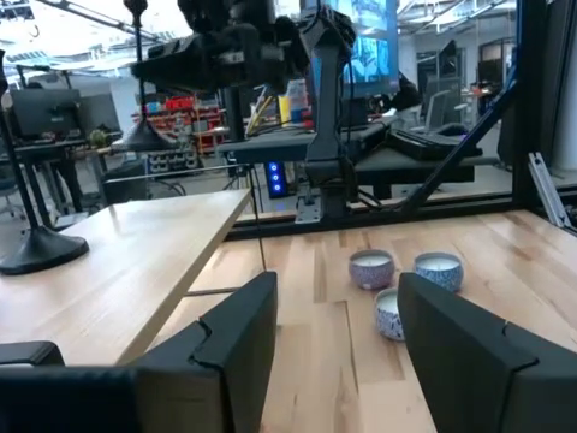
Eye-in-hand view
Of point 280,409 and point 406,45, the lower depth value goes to point 280,409.
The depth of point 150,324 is 22.5 centimetres.
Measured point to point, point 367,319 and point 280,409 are 16.3 centimetres apart.
